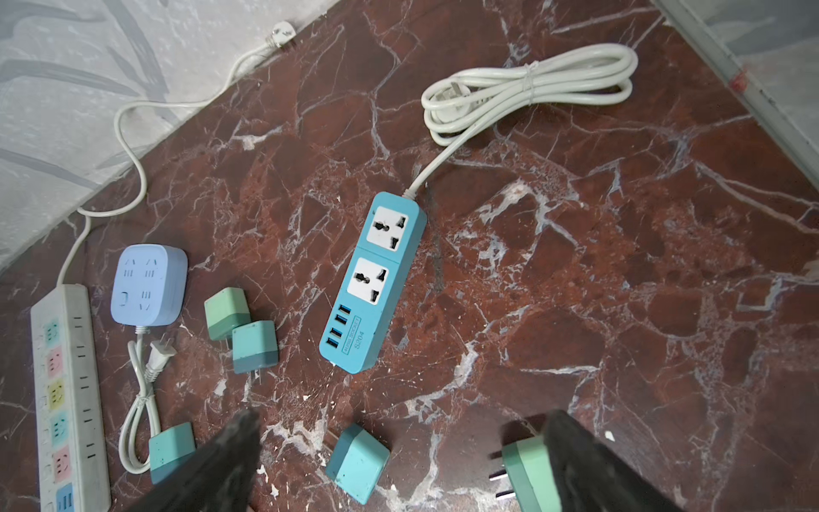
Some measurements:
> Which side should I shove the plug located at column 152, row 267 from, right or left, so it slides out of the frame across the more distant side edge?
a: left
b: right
a
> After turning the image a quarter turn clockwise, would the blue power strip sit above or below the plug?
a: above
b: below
b
